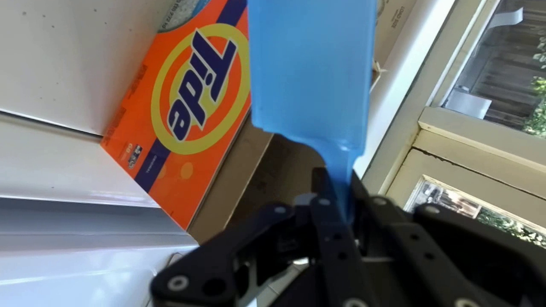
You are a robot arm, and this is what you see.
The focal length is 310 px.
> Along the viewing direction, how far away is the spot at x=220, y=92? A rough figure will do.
29 cm
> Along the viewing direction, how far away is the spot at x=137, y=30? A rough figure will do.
35 cm
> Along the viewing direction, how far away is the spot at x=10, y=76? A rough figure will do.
29 cm
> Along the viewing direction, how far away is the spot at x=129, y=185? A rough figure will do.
43 cm
